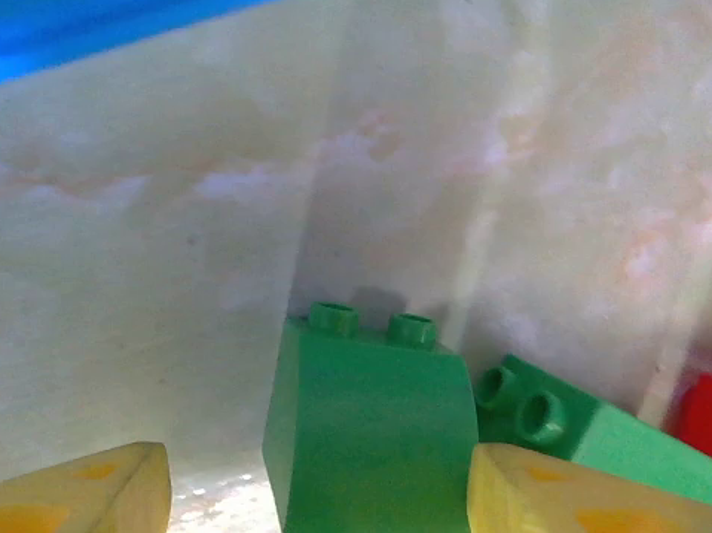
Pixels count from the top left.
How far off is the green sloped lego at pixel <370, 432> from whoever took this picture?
~9.6 centimeters
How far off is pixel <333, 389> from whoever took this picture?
~9.7 centimeters
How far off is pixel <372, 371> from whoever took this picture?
~10.1 centimeters
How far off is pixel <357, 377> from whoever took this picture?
~9.9 centimeters
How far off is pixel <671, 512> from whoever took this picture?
~7.1 centimeters
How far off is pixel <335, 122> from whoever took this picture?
~11.4 centimeters
